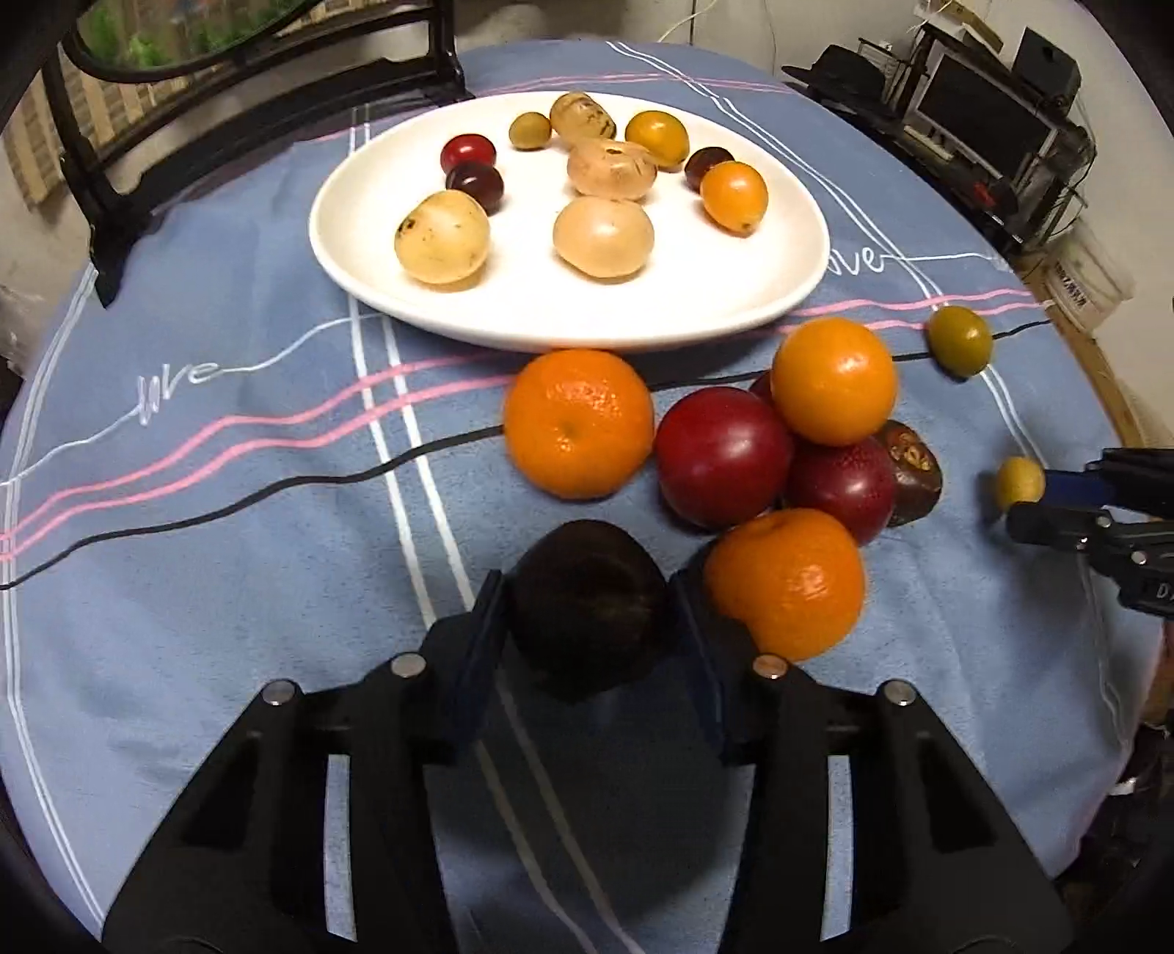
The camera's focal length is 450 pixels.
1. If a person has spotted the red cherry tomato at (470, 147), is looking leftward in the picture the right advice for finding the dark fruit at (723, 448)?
No
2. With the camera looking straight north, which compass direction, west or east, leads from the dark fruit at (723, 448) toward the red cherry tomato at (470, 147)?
West
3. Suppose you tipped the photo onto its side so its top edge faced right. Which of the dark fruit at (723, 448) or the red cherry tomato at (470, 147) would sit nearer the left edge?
The dark fruit
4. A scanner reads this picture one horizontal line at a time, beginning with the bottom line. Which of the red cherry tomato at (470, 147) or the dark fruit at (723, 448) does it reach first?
The dark fruit
